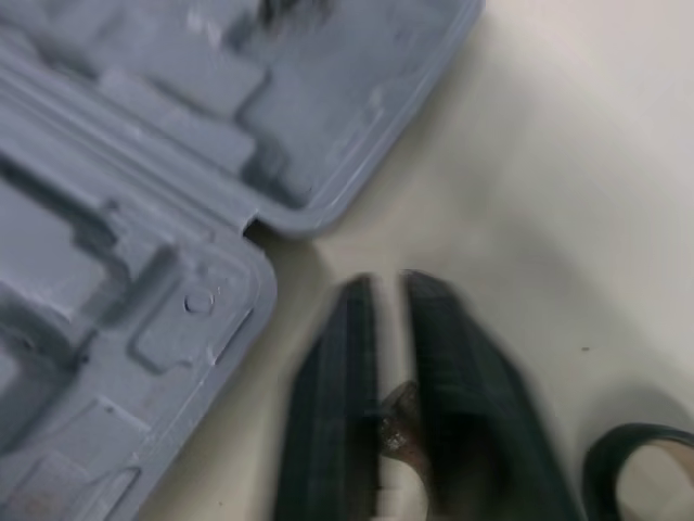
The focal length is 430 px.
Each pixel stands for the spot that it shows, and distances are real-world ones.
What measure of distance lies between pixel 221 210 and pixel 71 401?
0.062m

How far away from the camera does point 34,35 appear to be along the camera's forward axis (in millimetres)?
136

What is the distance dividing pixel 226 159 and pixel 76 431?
0.082 meters

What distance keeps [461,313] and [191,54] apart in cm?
12.5

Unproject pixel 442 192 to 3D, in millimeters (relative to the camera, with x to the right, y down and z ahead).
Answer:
(32, -23, 143)

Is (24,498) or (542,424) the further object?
(24,498)

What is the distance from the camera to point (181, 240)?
0.115 metres

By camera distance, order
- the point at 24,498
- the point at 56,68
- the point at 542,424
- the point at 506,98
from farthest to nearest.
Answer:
the point at 506,98, the point at 56,68, the point at 24,498, the point at 542,424

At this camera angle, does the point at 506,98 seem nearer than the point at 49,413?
No

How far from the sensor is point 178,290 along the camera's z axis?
0.372ft

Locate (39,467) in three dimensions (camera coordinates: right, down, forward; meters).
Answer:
(-0.074, 0.050, 0.100)

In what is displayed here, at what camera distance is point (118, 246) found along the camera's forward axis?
0.368 ft

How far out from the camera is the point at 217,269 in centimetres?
11.5

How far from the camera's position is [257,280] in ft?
0.374

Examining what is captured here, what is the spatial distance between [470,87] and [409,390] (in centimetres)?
11.6

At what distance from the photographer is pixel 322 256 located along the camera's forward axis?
13.0 centimetres

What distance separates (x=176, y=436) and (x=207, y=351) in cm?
2.1

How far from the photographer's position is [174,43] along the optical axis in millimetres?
143

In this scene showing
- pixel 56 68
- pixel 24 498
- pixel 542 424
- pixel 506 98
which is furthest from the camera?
pixel 506 98

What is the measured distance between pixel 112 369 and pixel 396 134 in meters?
0.107

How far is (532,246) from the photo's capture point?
14.0cm

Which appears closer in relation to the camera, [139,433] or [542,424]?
[542,424]

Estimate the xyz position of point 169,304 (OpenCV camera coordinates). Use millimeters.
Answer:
(-47, 12, 113)
